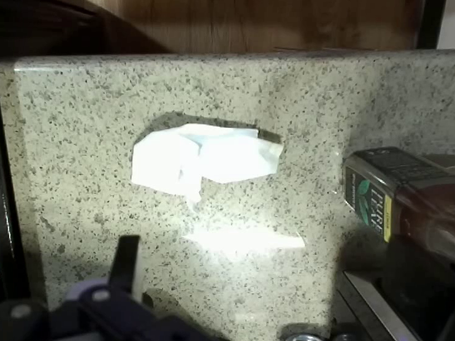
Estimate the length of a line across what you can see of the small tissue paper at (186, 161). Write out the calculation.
Actual span: about 15.0 cm
Edges: (133, 157), (276, 170)
Span in pixels = sqrt((276 - 133)^2 + (170 - 157)^2) = 144 px
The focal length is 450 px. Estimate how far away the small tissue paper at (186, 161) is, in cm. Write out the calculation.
Depth = focal length * actual span / span in pixels = 450 * 15.0 / 144 = 46.9 cm
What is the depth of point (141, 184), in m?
0.485
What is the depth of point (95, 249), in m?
0.511
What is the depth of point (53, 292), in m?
0.529
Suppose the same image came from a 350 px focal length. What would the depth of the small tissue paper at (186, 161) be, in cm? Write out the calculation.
Depth = focal length * actual span / span in pixels = 350 * 15.0 / 144 = 36.5 cm
